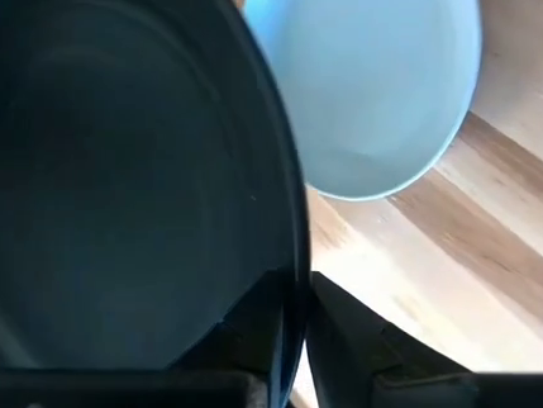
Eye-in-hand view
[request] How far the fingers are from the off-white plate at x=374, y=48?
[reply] Measured from the fingertips, the off-white plate is 22.8 centimetres away.
